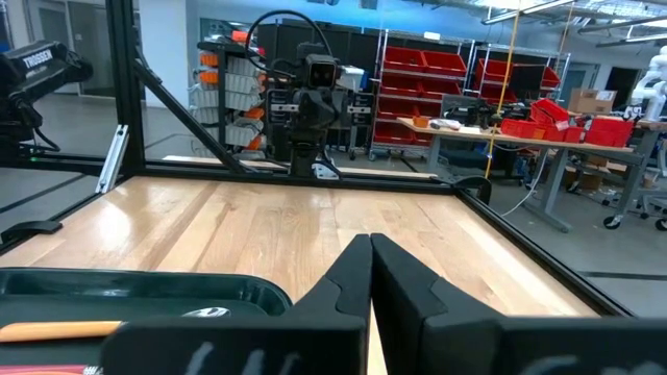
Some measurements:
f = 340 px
<question>Please compare point column 261, row 77 and point column 82, row 285 and say which is nearer to the camera.</question>
<answer>Point column 82, row 285 is nearer the lens.</answer>
<question>At what distance from the camera does point column 41, row 344 appear?</question>
<answer>Around 0.3 m.</answer>
<question>Now find how far point column 82, row 285 is from point column 182, row 73.</question>
<answer>5.0 m or so.</answer>
<question>Estimate the true distance between point column 384, row 154 and point column 261, row 77.</question>
<answer>Somewhere around 2.3 m.</answer>
<question>depth of point column 182, row 73</question>
<answer>I'd say 4.6 m.</answer>
<question>What distance is point column 387, row 34 from the camera at?</question>
<answer>That's 4.0 m.</answer>
<question>point column 384, row 154 further from lens than point column 585, row 126
Write 1 for yes and 0 for no.</question>
<answer>1</answer>
